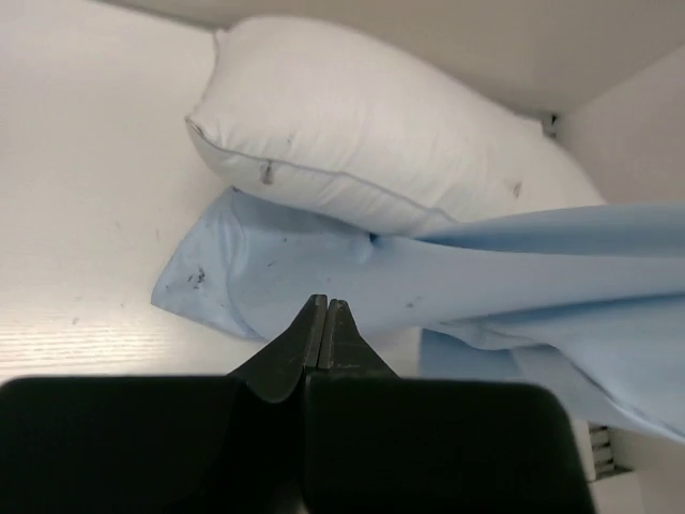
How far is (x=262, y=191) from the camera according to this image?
16.68 inches

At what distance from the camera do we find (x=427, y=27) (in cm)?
64.5

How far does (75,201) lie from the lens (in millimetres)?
488

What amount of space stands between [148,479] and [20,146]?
0.590m

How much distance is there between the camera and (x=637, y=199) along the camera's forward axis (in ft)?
2.540

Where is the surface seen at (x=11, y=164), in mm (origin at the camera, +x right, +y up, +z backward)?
(-374, 109, -469)

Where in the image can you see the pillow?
(364,139)

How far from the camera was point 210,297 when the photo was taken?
0.512 meters

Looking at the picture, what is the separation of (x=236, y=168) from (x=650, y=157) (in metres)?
0.759

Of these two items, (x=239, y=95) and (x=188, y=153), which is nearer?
(x=239, y=95)

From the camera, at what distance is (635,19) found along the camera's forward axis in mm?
640

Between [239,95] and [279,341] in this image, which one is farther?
[239,95]

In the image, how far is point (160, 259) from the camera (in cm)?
50.9

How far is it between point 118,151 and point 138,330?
0.732 ft

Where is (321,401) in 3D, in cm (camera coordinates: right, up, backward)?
(-0.2, -1.2, -3.7)

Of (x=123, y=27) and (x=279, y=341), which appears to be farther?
(x=123, y=27)

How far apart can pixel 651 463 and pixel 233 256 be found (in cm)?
79.6

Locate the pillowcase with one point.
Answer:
(450, 278)

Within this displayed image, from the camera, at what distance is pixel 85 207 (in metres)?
0.490
